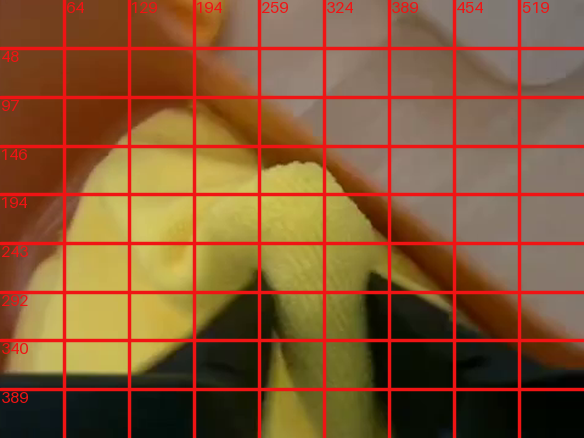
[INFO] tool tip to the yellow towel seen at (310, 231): 1.0 inches
